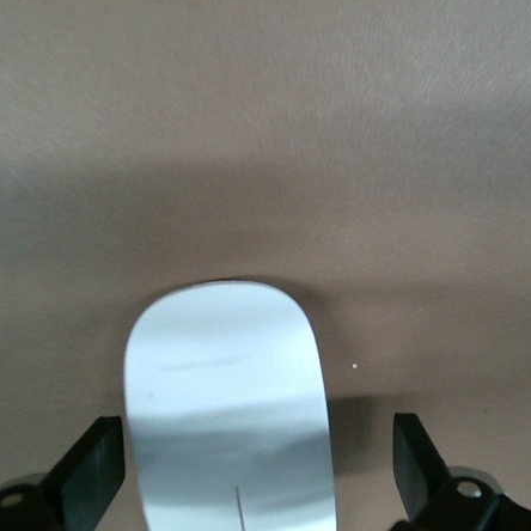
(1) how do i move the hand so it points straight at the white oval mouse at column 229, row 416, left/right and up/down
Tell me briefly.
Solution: The offset is 0.8 cm left and 1.5 cm up.
